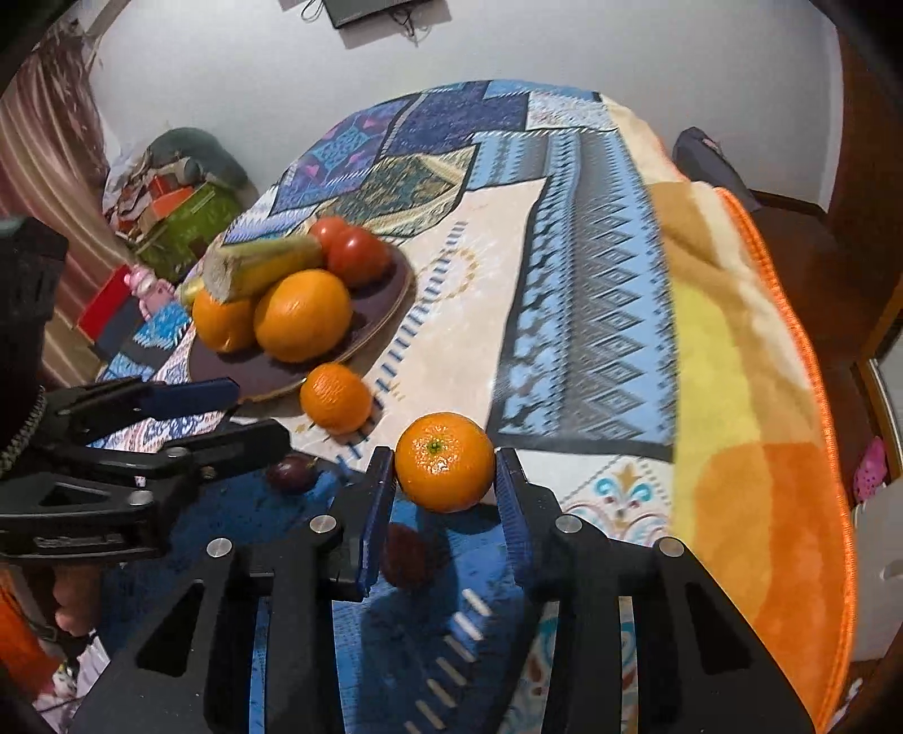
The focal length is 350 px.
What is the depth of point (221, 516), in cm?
15.5
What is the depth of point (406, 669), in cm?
9.8
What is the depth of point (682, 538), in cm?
10.2
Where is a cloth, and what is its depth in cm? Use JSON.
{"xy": [565, 283], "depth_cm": 17.9}
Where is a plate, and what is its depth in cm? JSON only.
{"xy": [271, 370], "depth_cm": 22.1}
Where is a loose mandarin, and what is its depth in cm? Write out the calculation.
Pixel: (336, 398)
Edge pixels: (307, 378), (369, 423)
Size in pixels = sqrt((369 - 307)**2 + (423 - 378)**2) = 77 px
Actual size ~ 3.9 cm
Depth = focal length * actual size / size in pixels = 350 * 3.9 / 77 = 17.7 cm
